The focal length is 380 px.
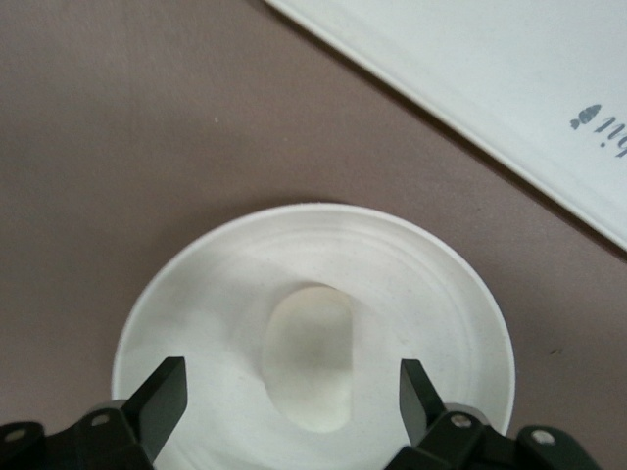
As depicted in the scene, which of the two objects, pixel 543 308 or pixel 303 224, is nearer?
pixel 303 224

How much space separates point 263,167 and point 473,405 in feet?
0.543

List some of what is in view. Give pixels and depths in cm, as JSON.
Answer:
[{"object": "plate", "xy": [196, 294], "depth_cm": 18.0}, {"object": "pale oval bun", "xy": [309, 357], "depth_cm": 18.8}]

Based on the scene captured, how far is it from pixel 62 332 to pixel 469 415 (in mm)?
197

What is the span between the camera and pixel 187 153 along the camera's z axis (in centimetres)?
18.1

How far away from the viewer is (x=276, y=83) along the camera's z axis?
0.579ft

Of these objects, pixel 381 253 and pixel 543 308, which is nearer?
pixel 381 253

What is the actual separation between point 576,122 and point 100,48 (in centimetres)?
22.9

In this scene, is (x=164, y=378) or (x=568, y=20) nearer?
(x=164, y=378)

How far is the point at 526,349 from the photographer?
210mm

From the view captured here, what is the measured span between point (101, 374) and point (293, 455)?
0.373 feet

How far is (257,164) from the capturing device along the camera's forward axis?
184mm

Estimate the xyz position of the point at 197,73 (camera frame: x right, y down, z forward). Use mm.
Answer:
(-55, -76, 174)

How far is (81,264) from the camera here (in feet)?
0.622

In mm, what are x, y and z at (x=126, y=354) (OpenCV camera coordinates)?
(-87, 53, 174)

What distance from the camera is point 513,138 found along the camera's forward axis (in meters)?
0.186

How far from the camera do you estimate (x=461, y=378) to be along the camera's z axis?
0.654ft

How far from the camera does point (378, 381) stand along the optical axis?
0.200 m
